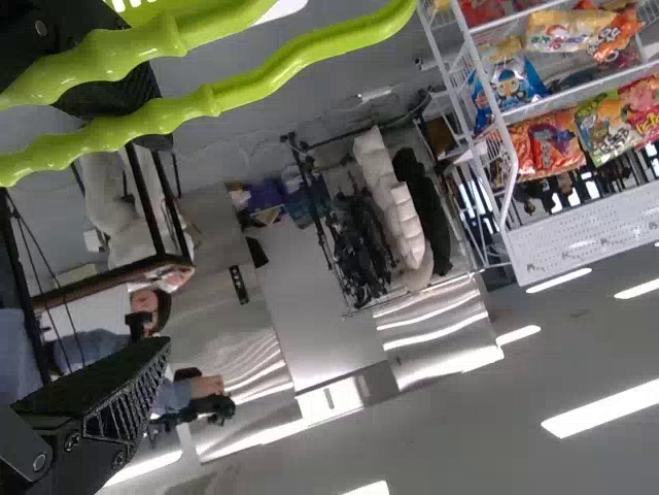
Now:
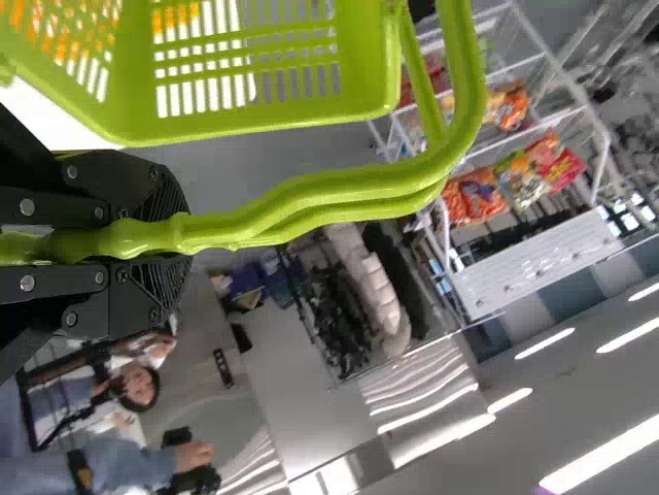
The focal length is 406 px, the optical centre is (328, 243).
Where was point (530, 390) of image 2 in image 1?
[539, 328]
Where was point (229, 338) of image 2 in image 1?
[244, 252]
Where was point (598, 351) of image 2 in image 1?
[616, 296]
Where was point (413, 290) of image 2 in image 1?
[440, 224]
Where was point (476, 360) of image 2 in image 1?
[486, 290]
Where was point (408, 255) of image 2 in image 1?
[439, 184]
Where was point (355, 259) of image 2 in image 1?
[384, 187]
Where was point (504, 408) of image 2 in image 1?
[511, 343]
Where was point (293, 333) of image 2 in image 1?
[310, 253]
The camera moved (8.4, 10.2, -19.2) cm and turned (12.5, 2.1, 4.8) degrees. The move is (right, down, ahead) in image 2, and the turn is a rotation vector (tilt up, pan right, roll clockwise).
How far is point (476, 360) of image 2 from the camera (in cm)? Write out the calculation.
Same point in image 1: (486, 290)
Lens distortion: small
Corrected for the turn = (486, 290) rotated by (-12.5, -2.1, -4.8) degrees = (483, 369)
Shift in y = 369 − 360 = 9 px, too small to triangulate
Depth ≈ 805.9 cm
